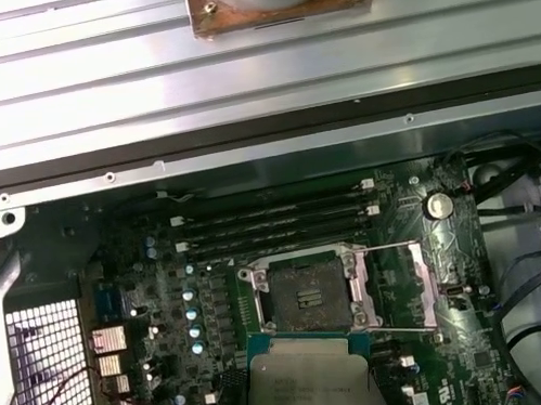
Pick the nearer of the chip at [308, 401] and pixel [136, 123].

The chip at [308, 401] sits closer.

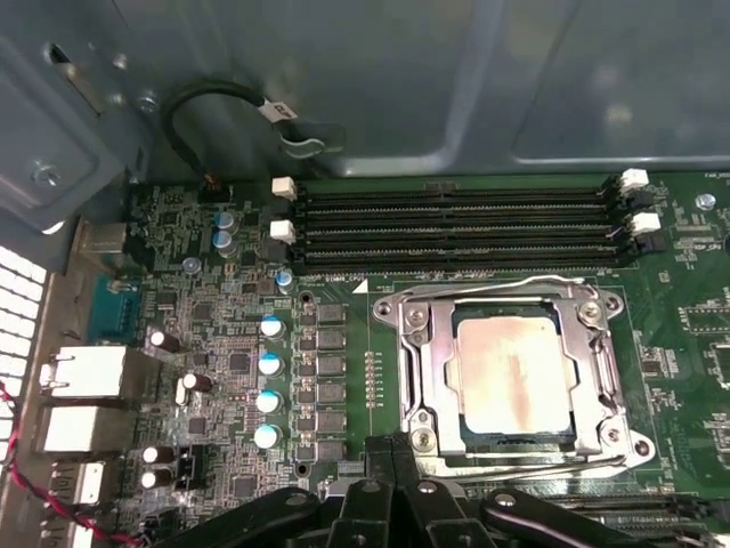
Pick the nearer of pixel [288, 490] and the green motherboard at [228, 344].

Pixel [288, 490] sits closer.

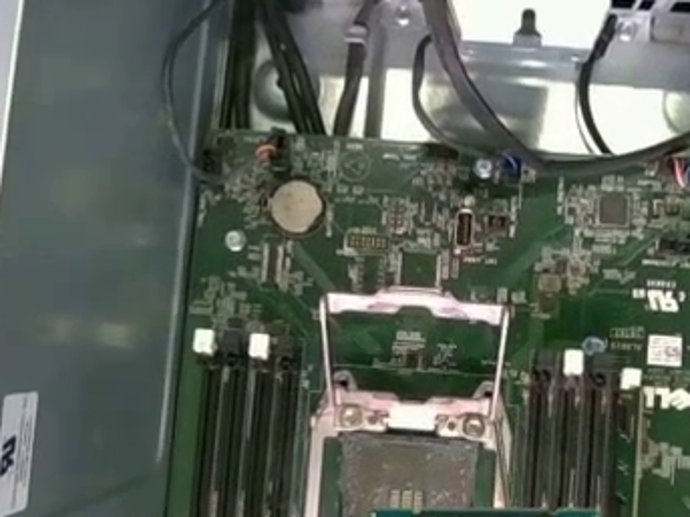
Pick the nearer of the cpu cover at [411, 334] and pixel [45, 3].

Pixel [45, 3] sits closer.

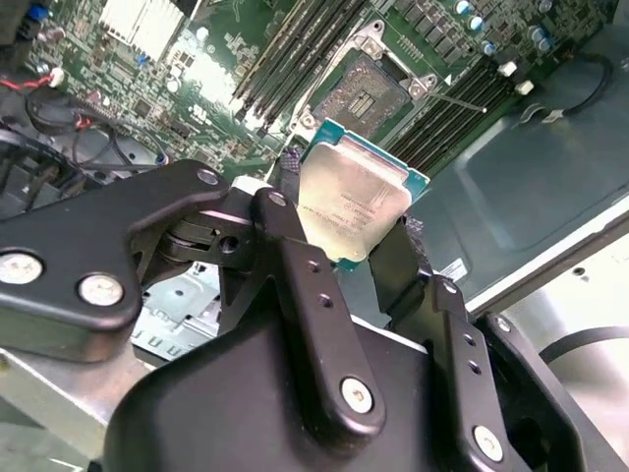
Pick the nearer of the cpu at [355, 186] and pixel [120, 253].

Pixel [120, 253] sits closer.

